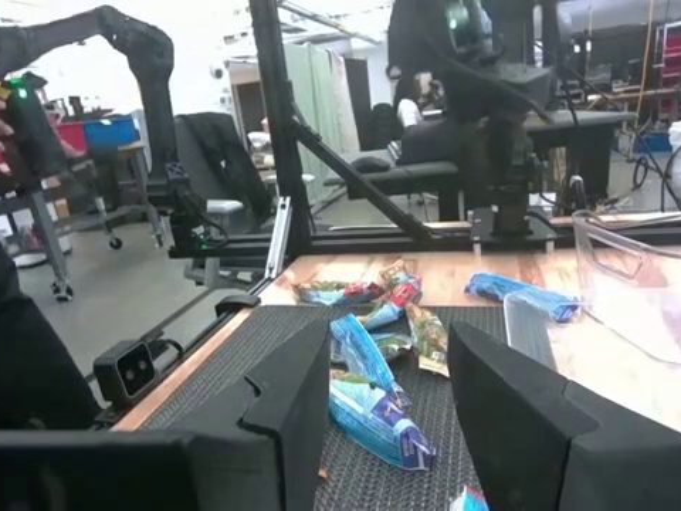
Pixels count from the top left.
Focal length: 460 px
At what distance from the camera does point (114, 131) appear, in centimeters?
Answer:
Looks like 361.1 cm.
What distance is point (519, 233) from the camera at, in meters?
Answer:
Roughly 0.732 m.
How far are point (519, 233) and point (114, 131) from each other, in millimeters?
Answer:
Around 3653 mm, point to point.
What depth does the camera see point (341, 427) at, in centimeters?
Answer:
About 36.8 cm.
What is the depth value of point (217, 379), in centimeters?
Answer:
It's 47.4 cm away.
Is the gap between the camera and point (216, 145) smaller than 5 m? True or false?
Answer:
true
